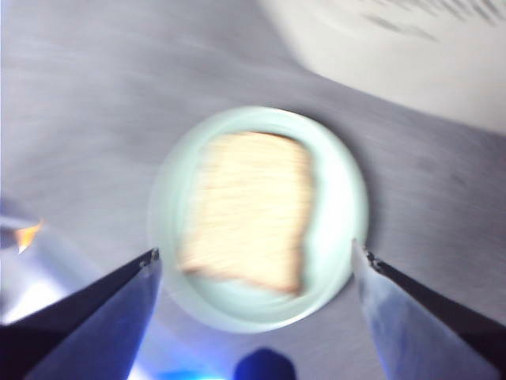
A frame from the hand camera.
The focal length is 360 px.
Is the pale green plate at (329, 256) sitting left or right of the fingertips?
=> Right
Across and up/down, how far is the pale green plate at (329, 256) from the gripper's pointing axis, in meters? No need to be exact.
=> Right 0.06 meters / down 0.09 meters
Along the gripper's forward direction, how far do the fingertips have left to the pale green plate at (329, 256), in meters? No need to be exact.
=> 0.14 meters
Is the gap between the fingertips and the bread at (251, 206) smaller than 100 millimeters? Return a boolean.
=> False
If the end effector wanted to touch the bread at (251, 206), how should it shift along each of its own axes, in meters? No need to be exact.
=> Left 0.01 meters / down 0.06 meters / forward 0.18 meters
